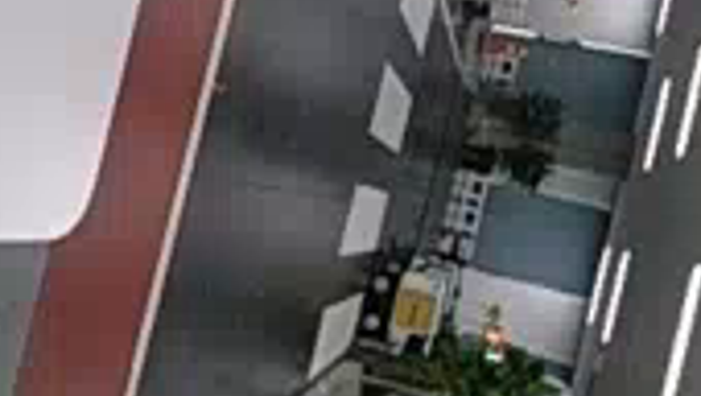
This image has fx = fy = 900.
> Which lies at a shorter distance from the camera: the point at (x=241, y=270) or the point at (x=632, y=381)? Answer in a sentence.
Comparing the point at (x=241, y=270) and the point at (x=632, y=381), the smaller distance from the camera belongs to the point at (x=241, y=270).
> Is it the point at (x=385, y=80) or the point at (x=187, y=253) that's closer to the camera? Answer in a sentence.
Between the point at (x=385, y=80) and the point at (x=187, y=253), the one that comes first in depth is the point at (x=187, y=253).
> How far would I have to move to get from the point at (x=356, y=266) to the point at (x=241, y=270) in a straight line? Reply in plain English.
Straight-line distance, the point at (x=356, y=266) to the point at (x=241, y=270): 3.59 metres.
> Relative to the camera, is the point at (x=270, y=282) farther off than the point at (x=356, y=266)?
no
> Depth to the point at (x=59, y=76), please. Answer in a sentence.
The point at (x=59, y=76) appears at a camera distance of 0.47 metres.
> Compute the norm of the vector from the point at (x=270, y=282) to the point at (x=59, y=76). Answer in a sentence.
The estimated distance from the point at (x=59, y=76) to the point at (x=270, y=282) is 4.44 metres.
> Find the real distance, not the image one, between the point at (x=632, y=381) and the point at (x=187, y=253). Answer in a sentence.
distance from the point at (x=632, y=381) to the point at (x=187, y=253) is roughly 8.04 metres
